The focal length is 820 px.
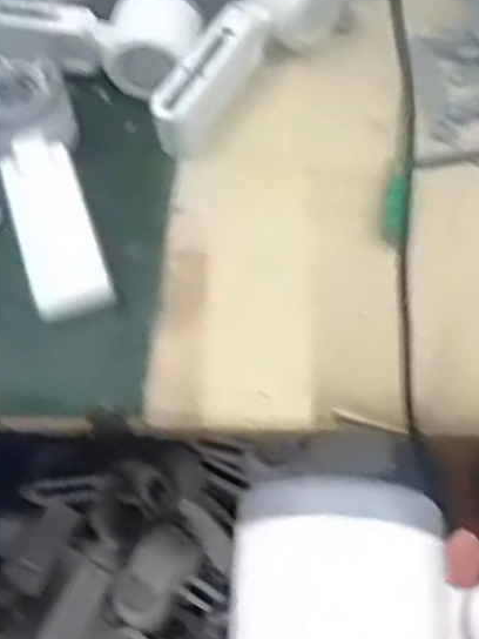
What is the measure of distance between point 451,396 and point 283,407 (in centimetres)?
8.0

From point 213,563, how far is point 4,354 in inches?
18.35

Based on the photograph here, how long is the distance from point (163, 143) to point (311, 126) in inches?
3.65

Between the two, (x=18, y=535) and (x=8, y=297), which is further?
(x=18, y=535)

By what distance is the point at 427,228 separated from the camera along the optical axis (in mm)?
443

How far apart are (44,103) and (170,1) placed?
10.4cm

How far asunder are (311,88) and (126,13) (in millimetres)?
127

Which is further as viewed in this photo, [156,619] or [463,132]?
[156,619]

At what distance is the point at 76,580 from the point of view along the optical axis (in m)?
0.844

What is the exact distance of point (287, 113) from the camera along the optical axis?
1.664 feet

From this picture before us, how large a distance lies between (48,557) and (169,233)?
19.69 inches

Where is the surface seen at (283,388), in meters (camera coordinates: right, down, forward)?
(0.021, 0.033, 0.410)

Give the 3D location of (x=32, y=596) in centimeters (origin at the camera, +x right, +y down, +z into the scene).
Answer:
(-19.9, 26.2, 82.8)

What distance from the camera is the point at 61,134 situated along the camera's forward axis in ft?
1.562

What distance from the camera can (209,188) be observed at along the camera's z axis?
18.77 inches

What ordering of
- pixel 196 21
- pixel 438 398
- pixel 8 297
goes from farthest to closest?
pixel 196 21, pixel 8 297, pixel 438 398

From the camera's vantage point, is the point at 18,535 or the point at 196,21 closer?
the point at 196,21

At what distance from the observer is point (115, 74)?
19.79 inches

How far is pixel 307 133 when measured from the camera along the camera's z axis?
49.9 centimetres

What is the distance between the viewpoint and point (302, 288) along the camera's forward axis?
440mm

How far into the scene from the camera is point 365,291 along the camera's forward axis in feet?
1.421

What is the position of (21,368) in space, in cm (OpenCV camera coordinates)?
(-11.1, 2.4, 42.5)

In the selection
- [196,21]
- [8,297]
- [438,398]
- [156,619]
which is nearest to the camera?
[438,398]
